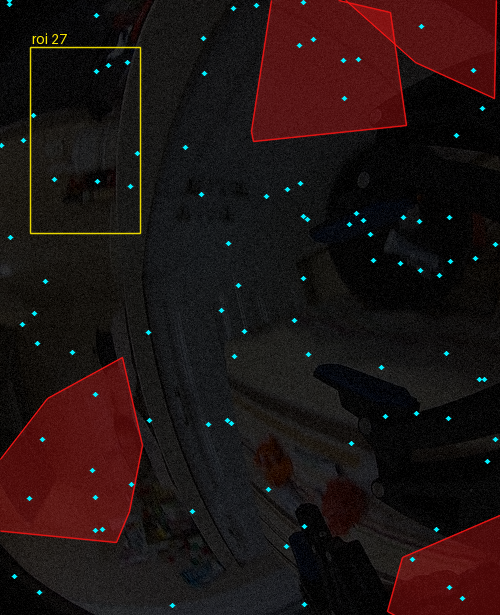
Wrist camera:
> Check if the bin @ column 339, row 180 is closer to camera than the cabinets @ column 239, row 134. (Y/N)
N
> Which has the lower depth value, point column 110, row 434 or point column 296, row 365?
Point column 296, row 365
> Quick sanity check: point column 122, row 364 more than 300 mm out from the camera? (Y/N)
Y
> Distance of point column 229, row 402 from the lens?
715 mm
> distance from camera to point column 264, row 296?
890 mm
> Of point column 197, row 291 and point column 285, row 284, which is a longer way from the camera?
Point column 285, row 284
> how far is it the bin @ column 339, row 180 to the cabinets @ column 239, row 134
193 mm
